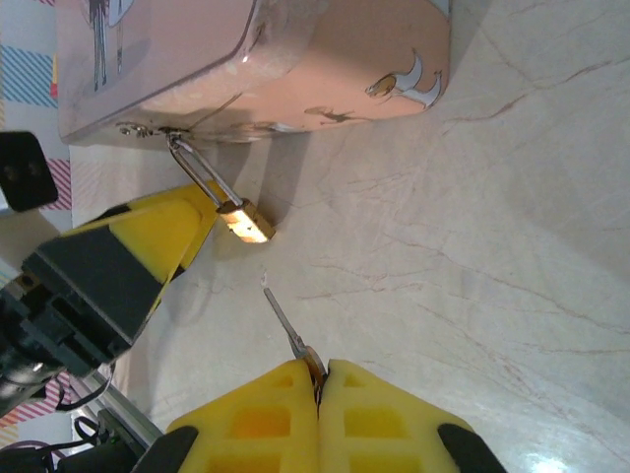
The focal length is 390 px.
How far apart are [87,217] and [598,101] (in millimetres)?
587

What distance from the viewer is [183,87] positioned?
11.8cm

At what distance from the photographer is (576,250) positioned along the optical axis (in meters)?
0.118

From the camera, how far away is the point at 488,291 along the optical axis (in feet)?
0.454

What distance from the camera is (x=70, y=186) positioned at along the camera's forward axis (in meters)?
0.670

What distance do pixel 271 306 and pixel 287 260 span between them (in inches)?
1.17

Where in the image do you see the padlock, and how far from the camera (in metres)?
(246, 222), 0.217 metres

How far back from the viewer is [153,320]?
0.376m

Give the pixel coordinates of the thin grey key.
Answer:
[288,329]

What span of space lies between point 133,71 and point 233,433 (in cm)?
13.8

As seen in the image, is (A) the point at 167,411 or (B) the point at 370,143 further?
(A) the point at 167,411

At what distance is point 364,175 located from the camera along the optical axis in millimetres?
178

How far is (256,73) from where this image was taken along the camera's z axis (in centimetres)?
10.2

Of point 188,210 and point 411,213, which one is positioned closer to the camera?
point 411,213

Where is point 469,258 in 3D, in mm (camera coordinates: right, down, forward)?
(59, 8, 143)

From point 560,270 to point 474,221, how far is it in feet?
0.105

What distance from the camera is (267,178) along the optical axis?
0.232 meters

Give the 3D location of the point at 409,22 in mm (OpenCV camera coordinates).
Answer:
(32, -69, 123)

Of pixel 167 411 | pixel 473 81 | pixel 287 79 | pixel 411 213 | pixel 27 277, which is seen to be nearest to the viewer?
pixel 287 79
